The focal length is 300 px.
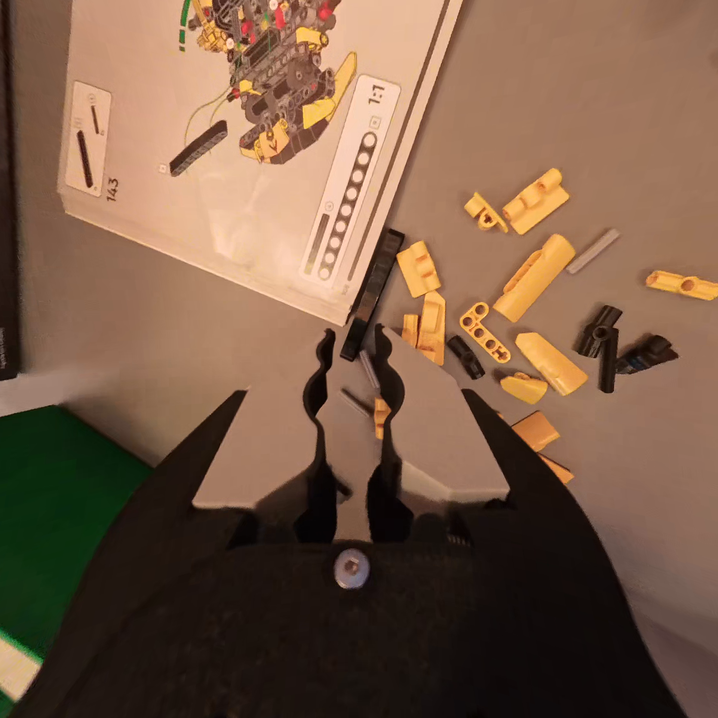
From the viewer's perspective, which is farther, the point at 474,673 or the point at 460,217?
the point at 460,217

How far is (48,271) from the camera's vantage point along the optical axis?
200 millimetres

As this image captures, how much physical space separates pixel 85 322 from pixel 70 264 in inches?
1.49

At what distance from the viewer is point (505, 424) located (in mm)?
83

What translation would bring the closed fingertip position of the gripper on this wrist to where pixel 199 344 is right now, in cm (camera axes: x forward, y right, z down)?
(3.8, -10.1, 0.5)

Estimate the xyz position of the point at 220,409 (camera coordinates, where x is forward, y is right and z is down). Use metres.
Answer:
(0.087, -0.040, 0.015)

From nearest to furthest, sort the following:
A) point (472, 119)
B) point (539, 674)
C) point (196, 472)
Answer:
1. point (539, 674)
2. point (196, 472)
3. point (472, 119)

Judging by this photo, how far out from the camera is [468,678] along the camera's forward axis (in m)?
0.039

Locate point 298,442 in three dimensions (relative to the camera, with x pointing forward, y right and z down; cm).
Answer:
(7.7, -1.5, 2.1)

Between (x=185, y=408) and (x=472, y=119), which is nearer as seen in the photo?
(x=472, y=119)

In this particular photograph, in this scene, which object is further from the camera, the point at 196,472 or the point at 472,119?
the point at 472,119

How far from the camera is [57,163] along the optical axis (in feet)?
0.594

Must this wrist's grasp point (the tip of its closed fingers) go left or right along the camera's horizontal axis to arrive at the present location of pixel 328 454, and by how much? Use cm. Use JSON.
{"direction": "left", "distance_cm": 1.9}

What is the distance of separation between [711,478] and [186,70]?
1.085 ft

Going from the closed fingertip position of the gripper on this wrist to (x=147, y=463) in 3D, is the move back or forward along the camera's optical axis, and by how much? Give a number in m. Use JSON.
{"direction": "forward", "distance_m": 0.069}

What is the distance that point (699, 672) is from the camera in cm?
17.1

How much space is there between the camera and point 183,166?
0.164 metres

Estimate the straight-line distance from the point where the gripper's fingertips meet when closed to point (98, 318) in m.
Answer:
0.181

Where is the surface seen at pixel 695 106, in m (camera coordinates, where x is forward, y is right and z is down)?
(0.119, 0.133, -0.100)

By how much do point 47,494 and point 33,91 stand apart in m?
0.231

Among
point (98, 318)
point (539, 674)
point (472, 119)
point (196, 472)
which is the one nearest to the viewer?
point (539, 674)

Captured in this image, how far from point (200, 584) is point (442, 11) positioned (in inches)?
8.08

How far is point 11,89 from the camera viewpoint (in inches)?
6.94

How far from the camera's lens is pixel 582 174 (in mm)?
132

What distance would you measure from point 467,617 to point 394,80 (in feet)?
0.612

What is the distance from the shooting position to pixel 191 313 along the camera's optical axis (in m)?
0.186

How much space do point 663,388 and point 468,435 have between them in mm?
133
